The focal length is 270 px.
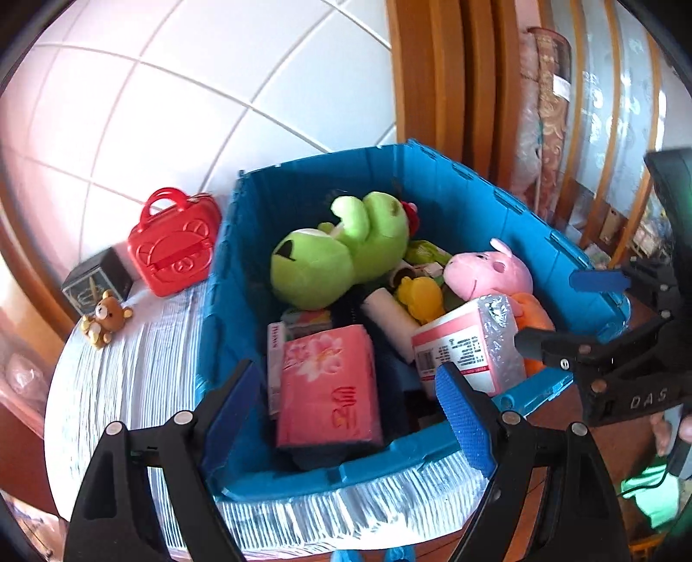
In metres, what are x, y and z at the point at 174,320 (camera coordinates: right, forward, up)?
(-0.465, 0.613, -0.076)

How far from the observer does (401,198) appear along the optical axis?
61.4 centimetres

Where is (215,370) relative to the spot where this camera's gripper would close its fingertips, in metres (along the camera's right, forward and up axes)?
(-0.094, 0.041, -0.022)

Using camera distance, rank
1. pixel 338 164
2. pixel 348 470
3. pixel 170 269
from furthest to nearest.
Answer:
pixel 170 269, pixel 338 164, pixel 348 470

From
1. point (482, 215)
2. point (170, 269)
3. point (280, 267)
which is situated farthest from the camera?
point (170, 269)

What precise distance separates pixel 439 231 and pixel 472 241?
0.345 feet

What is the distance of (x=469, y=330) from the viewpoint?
203 millimetres

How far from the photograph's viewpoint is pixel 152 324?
60.7 centimetres

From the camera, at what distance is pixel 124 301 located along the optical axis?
0.692 m

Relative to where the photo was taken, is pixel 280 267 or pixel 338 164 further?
pixel 338 164

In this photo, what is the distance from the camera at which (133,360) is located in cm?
52.1

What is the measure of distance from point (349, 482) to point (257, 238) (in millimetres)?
389

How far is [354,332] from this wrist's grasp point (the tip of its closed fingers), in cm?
11.6

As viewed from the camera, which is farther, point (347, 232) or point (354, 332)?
point (347, 232)

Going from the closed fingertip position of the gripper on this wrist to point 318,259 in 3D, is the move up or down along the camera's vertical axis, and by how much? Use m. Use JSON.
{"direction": "up", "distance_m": 0.070}

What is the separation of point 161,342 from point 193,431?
25.88 inches

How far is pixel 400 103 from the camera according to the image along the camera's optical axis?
0.616 m

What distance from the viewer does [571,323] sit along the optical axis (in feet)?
0.746

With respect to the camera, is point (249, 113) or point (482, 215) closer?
point (482, 215)

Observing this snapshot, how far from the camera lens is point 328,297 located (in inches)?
12.18

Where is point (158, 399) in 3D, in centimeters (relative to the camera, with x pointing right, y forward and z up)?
(-41.6, 44.6, -23.8)

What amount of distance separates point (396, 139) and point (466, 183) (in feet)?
1.747

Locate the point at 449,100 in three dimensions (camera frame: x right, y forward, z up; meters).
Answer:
(0.304, 0.586, 0.560)

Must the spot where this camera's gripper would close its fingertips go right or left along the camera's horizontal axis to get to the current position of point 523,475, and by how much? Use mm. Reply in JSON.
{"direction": "right", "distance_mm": 48}

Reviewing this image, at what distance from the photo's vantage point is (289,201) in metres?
0.556

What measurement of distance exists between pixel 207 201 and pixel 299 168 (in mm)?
272

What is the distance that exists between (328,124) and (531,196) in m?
0.894
